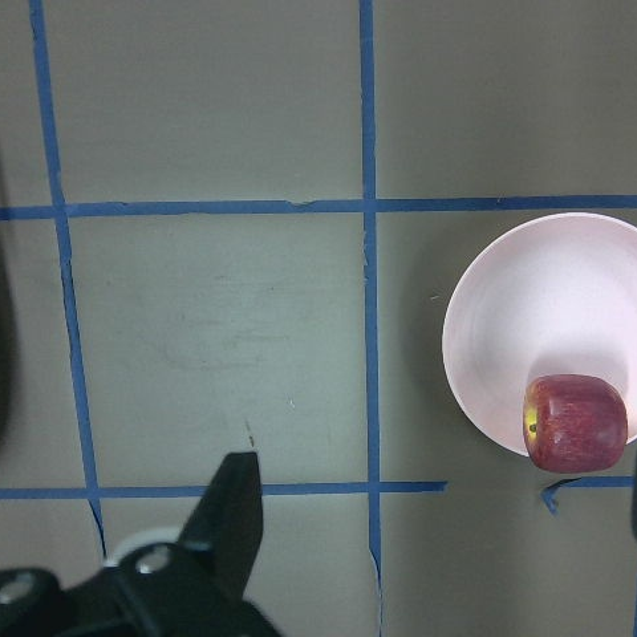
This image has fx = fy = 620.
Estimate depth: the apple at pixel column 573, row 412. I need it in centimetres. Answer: 43.7 centimetres.
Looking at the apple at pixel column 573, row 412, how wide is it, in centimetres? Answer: 7.4 centimetres.
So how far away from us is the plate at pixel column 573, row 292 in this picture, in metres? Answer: 0.487 metres.
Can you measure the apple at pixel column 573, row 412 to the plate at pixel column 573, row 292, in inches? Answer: 3.9 inches.
